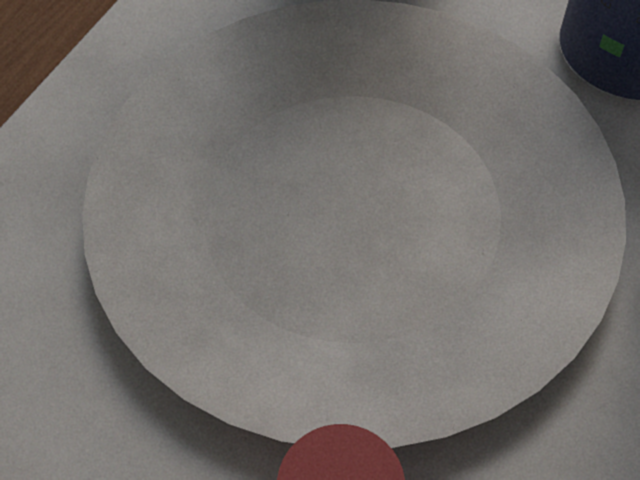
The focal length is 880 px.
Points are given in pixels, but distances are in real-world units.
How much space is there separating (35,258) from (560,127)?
21.4 centimetres

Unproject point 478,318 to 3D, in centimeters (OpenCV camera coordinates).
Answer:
(5.7, 2.8, 31.8)

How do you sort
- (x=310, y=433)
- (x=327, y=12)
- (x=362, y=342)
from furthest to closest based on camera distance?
(x=327, y=12) > (x=362, y=342) > (x=310, y=433)

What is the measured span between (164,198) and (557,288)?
15.3 centimetres

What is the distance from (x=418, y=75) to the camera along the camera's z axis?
37.8 centimetres

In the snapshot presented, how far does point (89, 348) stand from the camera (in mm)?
323

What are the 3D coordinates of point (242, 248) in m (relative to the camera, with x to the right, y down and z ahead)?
(-0.030, 0.003, 0.340)

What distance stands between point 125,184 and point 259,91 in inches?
2.86

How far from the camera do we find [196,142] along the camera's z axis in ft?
1.189

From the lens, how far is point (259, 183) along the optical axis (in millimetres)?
356

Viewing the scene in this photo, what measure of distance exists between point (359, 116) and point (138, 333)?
5.28 inches

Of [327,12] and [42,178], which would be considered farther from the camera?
[327,12]

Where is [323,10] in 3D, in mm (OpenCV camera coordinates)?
(2, -101, 389)

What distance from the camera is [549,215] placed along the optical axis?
33.7 cm

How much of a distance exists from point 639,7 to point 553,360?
0.141 metres

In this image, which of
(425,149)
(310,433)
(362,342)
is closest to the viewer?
(310,433)

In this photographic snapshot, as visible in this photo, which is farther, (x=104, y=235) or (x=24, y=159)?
(x=24, y=159)

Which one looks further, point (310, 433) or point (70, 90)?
point (70, 90)

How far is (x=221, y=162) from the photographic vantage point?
1.189ft

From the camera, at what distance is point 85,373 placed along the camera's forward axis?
31.8 centimetres

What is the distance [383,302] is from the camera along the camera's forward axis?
0.326 m

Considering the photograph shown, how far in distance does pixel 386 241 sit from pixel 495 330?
0.056 metres

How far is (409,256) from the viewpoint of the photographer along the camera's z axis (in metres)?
0.337
